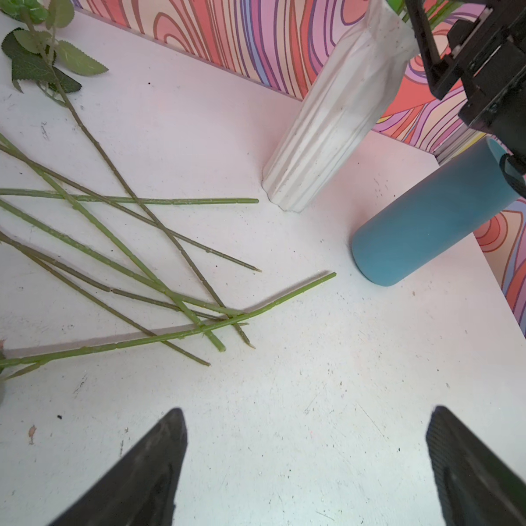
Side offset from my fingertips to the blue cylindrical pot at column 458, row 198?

6.7 inches right, more or less.

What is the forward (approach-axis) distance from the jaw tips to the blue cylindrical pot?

Close to 10.3 inches.

